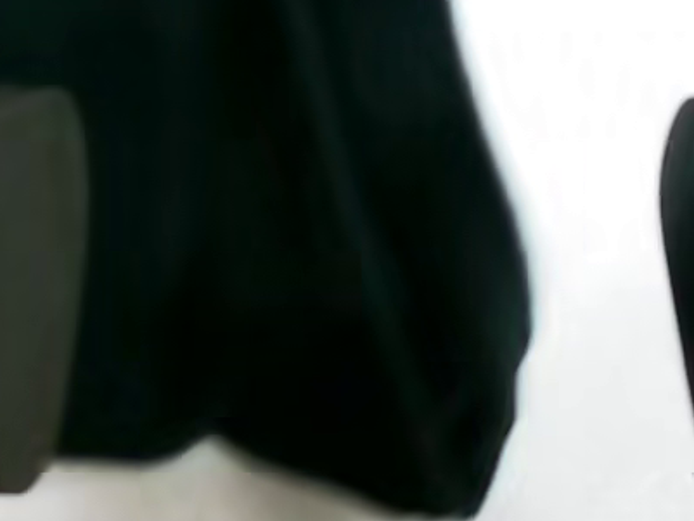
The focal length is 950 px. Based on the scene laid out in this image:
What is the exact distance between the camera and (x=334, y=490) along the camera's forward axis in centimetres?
21.4

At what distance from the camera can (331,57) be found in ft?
0.619

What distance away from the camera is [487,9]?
192 mm

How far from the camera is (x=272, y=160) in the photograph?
192mm

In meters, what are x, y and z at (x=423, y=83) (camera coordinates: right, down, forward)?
(0.016, -0.036, 0.192)

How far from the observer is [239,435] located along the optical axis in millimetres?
206

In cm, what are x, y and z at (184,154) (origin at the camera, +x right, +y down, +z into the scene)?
(-3.3, -2.2, 19.5)

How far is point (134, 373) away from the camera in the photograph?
7.88 inches

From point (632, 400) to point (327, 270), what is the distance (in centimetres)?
8.0

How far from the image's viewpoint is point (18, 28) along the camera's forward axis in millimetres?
187

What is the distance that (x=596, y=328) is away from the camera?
0.694 ft

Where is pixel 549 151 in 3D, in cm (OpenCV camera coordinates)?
(4.3, -2.3, 20.0)

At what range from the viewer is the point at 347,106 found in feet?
0.625
